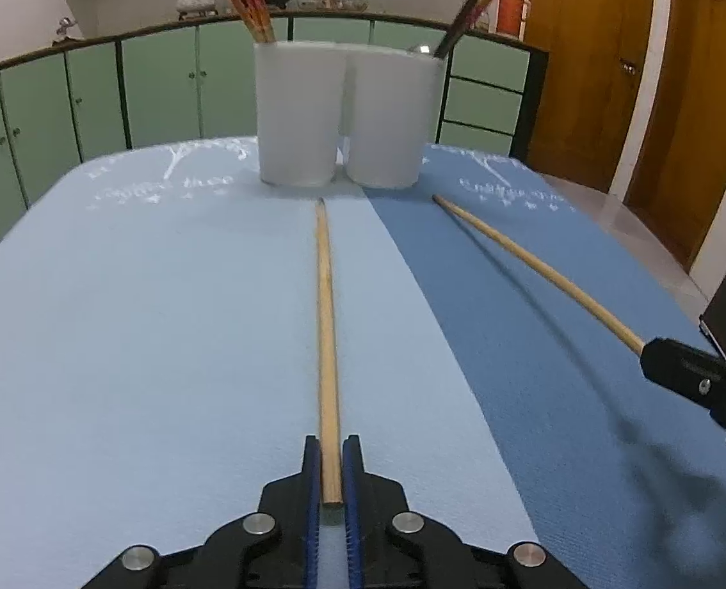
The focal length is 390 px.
Estimate the camera's range to the light blue mat near (107, 327). Use centimetres. Round it. Leave out the unit.
Answer:
17
How far from point (181, 476) is the light blue mat near (107, 327) (centimetres)? Round it. Leave out the unit.
Answer:
10
Point (212, 34) vs point (181, 476), which is nearer the lens?
Answer:
point (181, 476)
Estimate the true distance between point (212, 34) and point (196, 402). Use centimetres. Round it. Leave out the unit.
Answer:
203
Give the depth of point (46, 308) relative to the camera. Use centimetres. Round it. Leave out the unit.
Answer:
17
Depth of point (196, 402) from the viewer (centimetres)? Round it. Leave out the unit.
Answer:
14
Point (456, 26) or point (512, 554), which one's closer?
Answer:
point (512, 554)
